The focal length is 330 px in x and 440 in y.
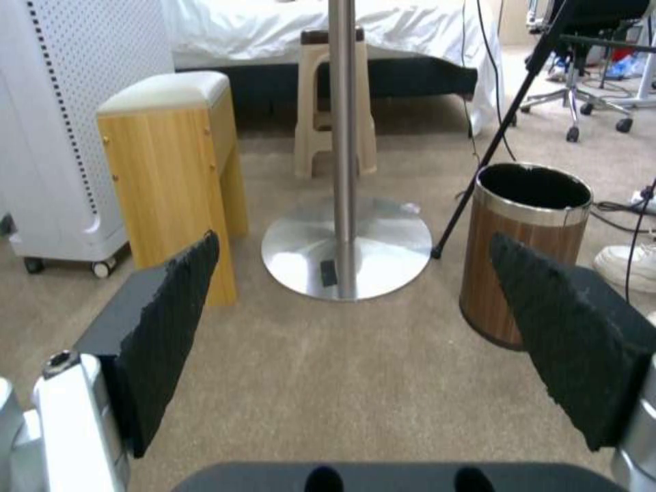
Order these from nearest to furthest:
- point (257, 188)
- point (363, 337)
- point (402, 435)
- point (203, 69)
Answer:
point (402, 435) < point (363, 337) < point (257, 188) < point (203, 69)

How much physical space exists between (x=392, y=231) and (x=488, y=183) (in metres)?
0.383

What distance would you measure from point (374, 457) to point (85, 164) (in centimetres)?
95.3

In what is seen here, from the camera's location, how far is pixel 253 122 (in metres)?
2.402

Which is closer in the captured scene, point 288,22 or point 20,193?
point 20,193

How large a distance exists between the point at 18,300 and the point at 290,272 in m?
0.813

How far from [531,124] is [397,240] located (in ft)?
5.113

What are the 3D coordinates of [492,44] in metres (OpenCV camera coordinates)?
(0.837, -0.776, 1.678)

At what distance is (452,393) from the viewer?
68.3 centimetres

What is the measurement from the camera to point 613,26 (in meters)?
2.094

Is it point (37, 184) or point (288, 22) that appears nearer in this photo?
point (37, 184)

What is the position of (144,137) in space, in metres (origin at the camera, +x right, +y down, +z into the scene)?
(-0.408, -0.184, 0.733)

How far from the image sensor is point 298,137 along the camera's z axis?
1.537 metres

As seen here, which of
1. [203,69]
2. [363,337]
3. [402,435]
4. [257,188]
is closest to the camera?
[402,435]

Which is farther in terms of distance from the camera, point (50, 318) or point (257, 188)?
point (257, 188)

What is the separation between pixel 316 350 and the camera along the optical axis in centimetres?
78.3

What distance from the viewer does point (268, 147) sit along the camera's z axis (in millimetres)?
1920

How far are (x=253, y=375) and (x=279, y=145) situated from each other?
1.393 m

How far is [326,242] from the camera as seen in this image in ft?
3.635

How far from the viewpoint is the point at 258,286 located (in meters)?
0.975

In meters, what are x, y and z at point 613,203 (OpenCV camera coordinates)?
(1.058, -0.121, 1.217)

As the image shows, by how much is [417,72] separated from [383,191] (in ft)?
2.597

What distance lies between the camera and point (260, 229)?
121.8cm
